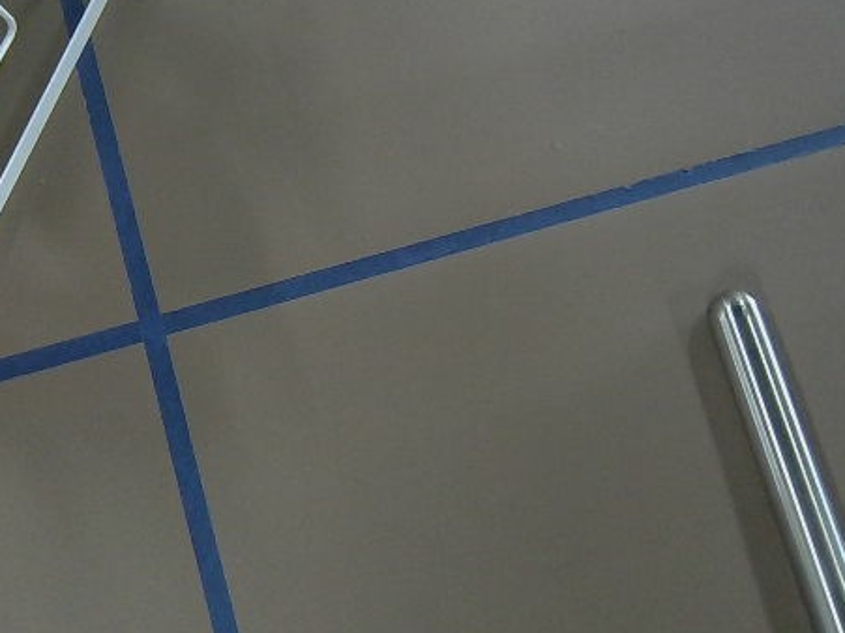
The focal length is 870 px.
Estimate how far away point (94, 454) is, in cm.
38.0
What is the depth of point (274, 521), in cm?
38.2
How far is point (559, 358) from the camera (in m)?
0.408
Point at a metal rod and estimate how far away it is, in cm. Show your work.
Location: (763, 384)
Opposite edges: (770, 491), (821, 473)
Span in the image = √((821 − 770)² + (491 − 473)²) = 54 px
True span ≈ 2.6 cm
Depth = focal length × true span ÷ span in the image = 870 × 2.6 ÷ 54 = 41.9 cm
